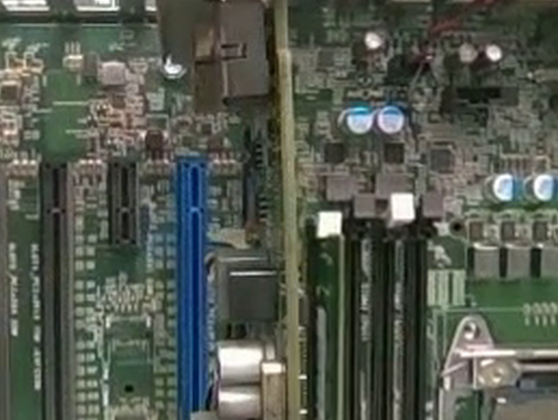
how far away is the green motherboard at (76, 362) from the camera in this shot
In inches, please. Number only. 10.0
What distance is the point at (416, 256) from the camera at in inches? Number only. 10.4
depth of the point at (184, 159)
In inches, please. Number only. 10.1
What's the 3D distance the point at (416, 256) to the green motherboard at (76, 362) in inches? Number only. 4.3
Estimate how far from the lens the point at (215, 133) is. In inches, please. Number only. 10.3
Give me the depth of the point at (109, 57). In inches, please. Number only. 10.1
